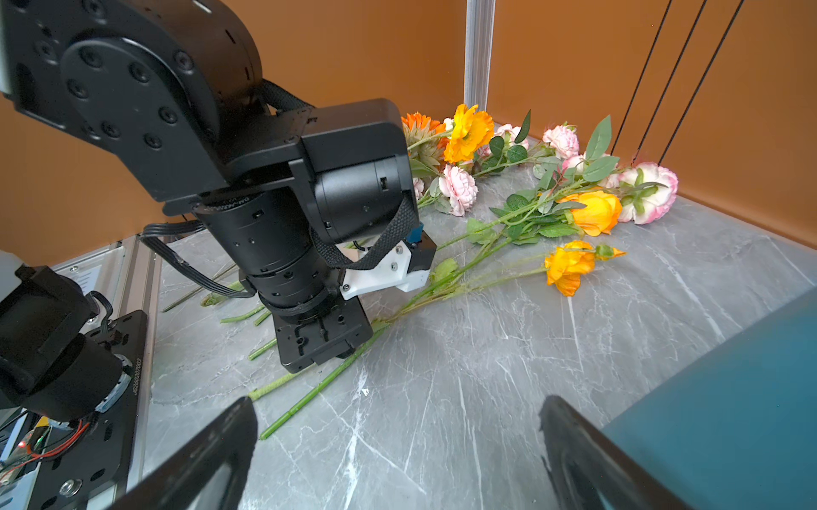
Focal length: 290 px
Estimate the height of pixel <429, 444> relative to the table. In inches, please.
0.0 in

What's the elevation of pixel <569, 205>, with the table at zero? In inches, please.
2.0 in

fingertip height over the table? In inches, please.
7.1 in

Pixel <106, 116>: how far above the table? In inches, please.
10.0 in

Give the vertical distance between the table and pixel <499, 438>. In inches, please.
0.0 in

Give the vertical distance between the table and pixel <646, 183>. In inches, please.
2.1 in

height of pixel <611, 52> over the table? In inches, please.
5.8 in

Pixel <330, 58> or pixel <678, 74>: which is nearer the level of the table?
pixel <678, 74>

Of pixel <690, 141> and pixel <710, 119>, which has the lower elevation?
pixel <690, 141>

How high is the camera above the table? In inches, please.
11.0 in

